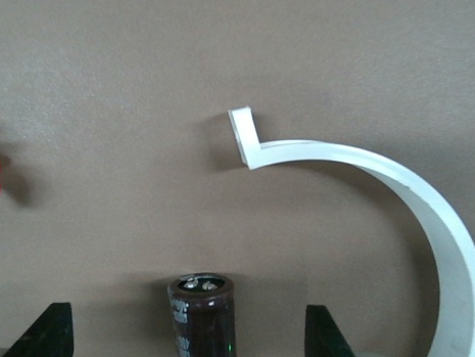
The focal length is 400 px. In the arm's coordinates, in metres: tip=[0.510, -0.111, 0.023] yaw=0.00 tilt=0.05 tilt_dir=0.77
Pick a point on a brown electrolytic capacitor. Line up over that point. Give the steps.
Brown electrolytic capacitor: at (202, 347)
Where the gripper would land: (189, 323)
Offset right in the image ≈ 0.005 m
Offset up in the image ≈ -0.011 m
Image right, in the arm's axes = (cos(yaw), sin(yaw)) = (cos(0.00), sin(0.00)) = (1.000, 0.000)
Image up, in the arm's axes = (-sin(yaw), cos(yaw)) = (0.000, 1.000)
Move = offset right * image right + offset up * image up = 0.005 * (1.000, 0.000) + (-0.011) * (0.000, 1.000) = (0.005, -0.011) m
New position = tip + move = (0.510, -0.111) + (0.005, -0.011) = (0.515, -0.122) m
Length of the move = sqrt(0.005^2 + (-0.011)^2) = 0.012 m
Lined up before the move (within 0.02 m)? 0.012 < 0.02, so yes
